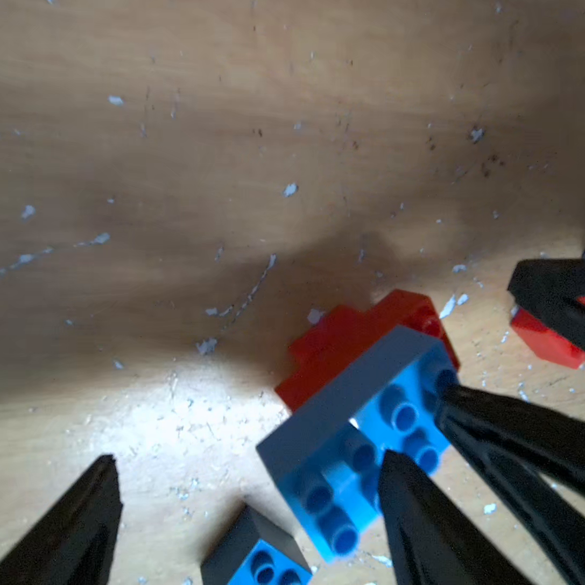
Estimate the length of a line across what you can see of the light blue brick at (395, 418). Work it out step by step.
True span ≈ 6.7 cm
Opposite edges: (292, 510), (453, 368)
Span in pixels = √((453 - 292)² + (510 - 368)²) = 215 px
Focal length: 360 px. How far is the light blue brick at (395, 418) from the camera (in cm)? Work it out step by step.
Depth = focal length · true span / span in pixels = 360 · 6.7 / 215 = 11.2 cm
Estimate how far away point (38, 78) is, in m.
0.124
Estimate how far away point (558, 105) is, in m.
0.192
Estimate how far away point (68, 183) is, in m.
0.129
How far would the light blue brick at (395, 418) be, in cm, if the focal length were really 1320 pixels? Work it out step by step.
Depth = focal length · true span / span in pixels = 1320 · 6.7 / 215 = 41.1 cm
